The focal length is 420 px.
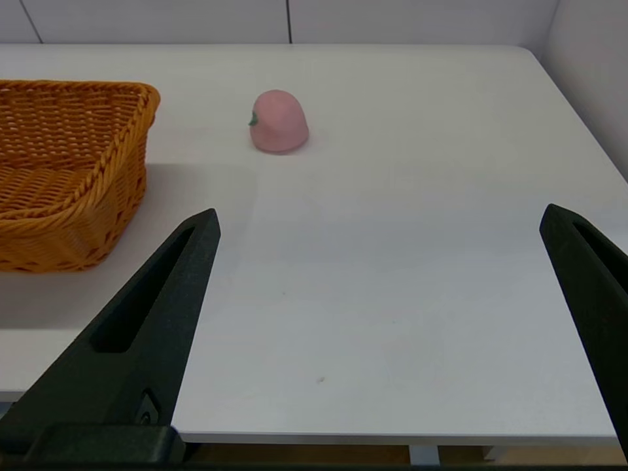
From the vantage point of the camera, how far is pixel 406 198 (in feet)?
1.294

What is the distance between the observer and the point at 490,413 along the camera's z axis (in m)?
0.250

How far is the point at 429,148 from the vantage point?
1.477 ft

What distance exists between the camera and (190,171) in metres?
0.441

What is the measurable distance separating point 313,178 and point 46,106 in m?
0.270

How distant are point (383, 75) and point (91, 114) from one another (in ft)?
1.197

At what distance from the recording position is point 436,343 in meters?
0.287

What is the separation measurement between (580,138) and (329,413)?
0.416m

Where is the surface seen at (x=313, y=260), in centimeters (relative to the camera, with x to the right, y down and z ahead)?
(0.0, 2.0, 34.6)

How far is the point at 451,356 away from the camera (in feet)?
0.915

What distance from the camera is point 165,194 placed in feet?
1.370

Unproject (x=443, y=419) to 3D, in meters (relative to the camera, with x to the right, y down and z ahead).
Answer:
(0.079, 0.111, 0.250)

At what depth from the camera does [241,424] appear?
10.13 inches

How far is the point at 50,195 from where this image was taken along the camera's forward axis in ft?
1.405

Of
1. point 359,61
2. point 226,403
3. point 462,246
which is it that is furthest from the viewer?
point 359,61

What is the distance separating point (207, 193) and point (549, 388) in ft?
1.074

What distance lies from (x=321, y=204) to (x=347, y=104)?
0.193 metres

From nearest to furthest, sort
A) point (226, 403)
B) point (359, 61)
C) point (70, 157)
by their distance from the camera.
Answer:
point (226, 403)
point (70, 157)
point (359, 61)

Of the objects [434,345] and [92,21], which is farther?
[92,21]

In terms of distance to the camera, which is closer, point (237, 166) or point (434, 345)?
point (434, 345)

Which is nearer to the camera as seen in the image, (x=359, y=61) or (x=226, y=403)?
(x=226, y=403)

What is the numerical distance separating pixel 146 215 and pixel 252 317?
159 millimetres

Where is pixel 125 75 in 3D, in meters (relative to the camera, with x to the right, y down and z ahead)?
(-0.268, -0.228, 0.619)
